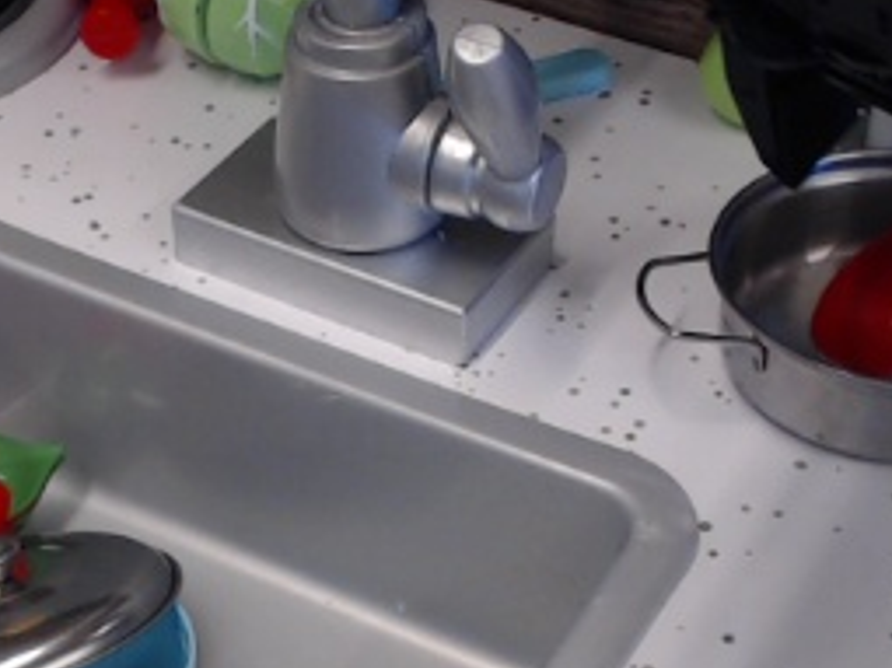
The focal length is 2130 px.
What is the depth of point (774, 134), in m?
0.510
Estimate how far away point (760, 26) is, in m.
0.486
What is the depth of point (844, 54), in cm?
46.0
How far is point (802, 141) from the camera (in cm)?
52.3
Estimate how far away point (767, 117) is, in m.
0.505
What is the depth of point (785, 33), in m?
0.489
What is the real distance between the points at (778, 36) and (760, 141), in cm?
3.5
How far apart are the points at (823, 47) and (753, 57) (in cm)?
1.6
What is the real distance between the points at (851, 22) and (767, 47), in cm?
3.6
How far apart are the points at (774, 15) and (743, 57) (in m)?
0.012
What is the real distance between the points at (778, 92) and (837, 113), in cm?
3.6
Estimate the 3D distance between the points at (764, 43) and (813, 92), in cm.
2.9
